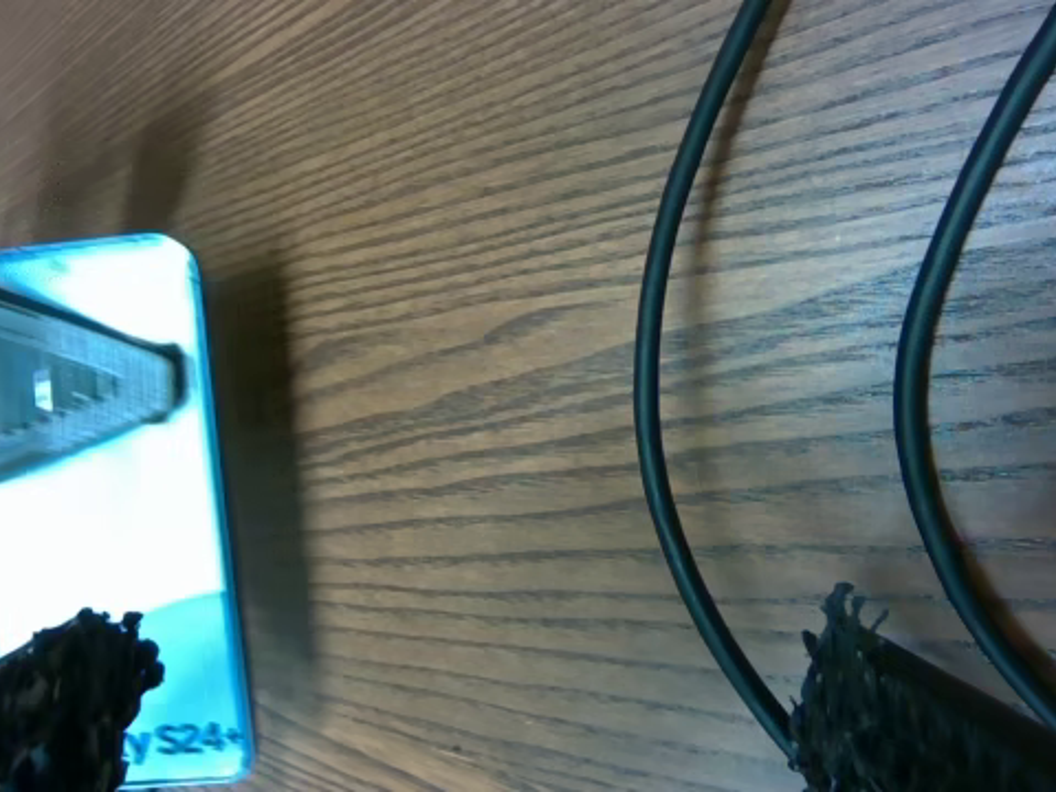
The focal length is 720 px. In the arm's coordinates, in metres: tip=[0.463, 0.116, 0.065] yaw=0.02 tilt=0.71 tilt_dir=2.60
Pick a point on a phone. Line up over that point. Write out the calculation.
Phone: at (100, 531)
Spot straight below the gripper: (670, 541)
Error right in the image ≈ -0.148 m
Error up in the image ≈ -0.013 m
Image right, in the arm's axes = (cos(yaw), sin(yaw)) = (cos(0.02), sin(0.02)) = (1.000, 0.020)
Image up, in the arm's axes = (-sin(yaw), cos(yaw)) = (-0.020, 1.000)
Move = error right × image right + error up × image up = -0.148 × (1.000, 0.020) + (-0.013) × (-0.020, 1.000) = (-0.148, -0.016) m
New position = tip + move = (0.463, 0.116) + (-0.148, -0.016) = (0.315, 0.100) m
Distance to move = √((-0.148)² + (-0.016)²) = 0.149 m
Already lined up (within 0.02 m)? 0.149 ≥ 0.02, so no
